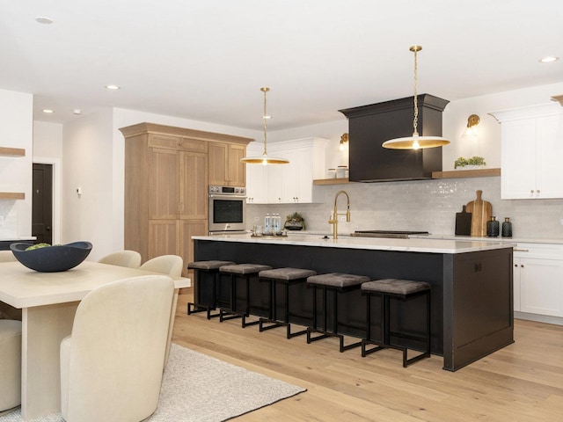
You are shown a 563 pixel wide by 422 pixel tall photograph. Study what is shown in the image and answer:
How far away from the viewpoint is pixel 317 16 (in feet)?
12.5

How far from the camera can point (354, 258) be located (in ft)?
15.0

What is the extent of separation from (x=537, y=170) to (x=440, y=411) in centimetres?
358

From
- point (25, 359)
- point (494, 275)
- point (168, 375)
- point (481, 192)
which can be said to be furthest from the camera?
point (481, 192)

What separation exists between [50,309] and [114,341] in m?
0.55

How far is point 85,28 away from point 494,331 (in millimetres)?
4135

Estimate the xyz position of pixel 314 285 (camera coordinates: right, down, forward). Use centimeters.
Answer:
(28, 63, 426)

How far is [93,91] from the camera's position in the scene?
19.9 feet

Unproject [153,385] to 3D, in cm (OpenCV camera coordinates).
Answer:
(-67, 91, 261)

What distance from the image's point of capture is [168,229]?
6930 millimetres

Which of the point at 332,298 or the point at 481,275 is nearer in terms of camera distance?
the point at 481,275

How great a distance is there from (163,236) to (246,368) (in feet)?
11.8

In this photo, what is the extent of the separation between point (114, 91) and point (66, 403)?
173 inches

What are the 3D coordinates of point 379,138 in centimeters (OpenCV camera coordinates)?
(129, -95, 658)

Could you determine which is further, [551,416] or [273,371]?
[273,371]

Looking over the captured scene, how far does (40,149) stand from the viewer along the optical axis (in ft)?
26.0

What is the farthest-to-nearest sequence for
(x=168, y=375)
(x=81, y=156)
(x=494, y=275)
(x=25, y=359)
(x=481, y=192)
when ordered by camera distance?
(x=81, y=156) → (x=481, y=192) → (x=494, y=275) → (x=168, y=375) → (x=25, y=359)

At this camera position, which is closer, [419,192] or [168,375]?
[168,375]

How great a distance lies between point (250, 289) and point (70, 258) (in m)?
2.54

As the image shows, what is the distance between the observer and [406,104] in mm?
6289

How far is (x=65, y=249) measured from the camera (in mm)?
3150

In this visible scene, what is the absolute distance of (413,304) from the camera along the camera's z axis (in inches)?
162

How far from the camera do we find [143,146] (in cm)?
673
